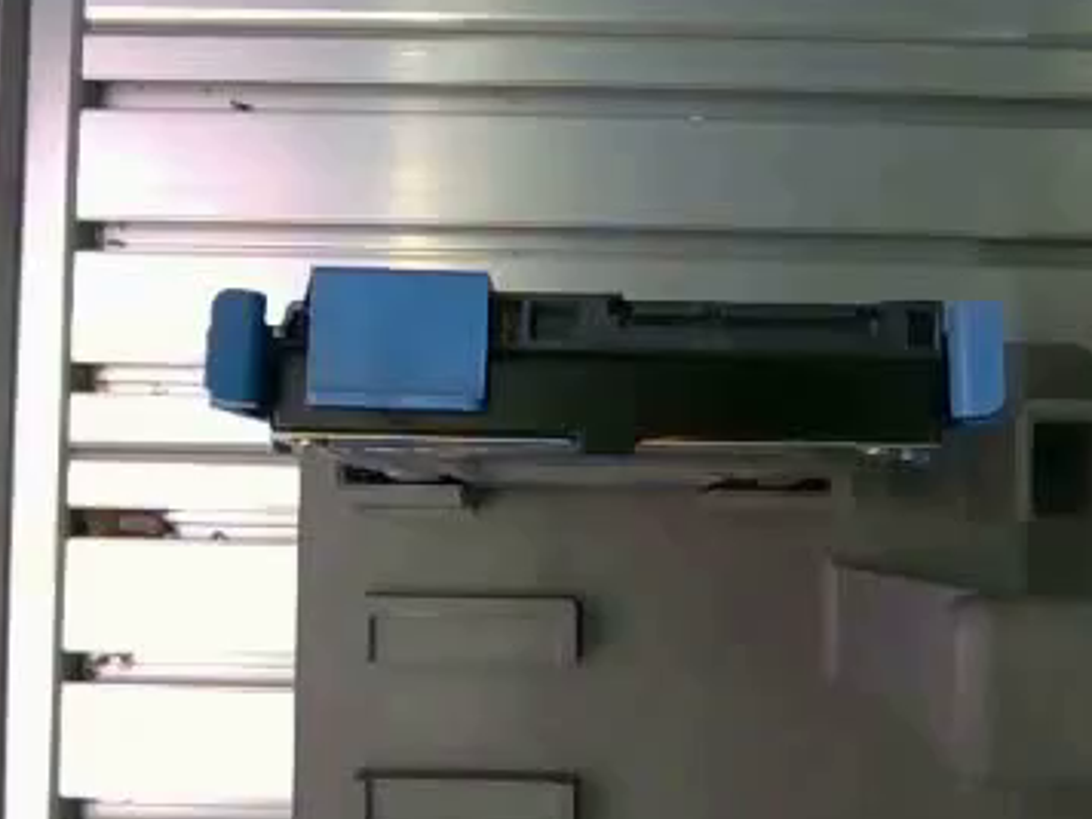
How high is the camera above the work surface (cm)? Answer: 33.4 cm
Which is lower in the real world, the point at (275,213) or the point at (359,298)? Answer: The point at (275,213)
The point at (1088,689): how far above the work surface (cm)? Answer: 14.5 cm
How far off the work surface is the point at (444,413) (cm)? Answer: 15.7 cm
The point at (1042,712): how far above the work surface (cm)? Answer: 14.5 cm
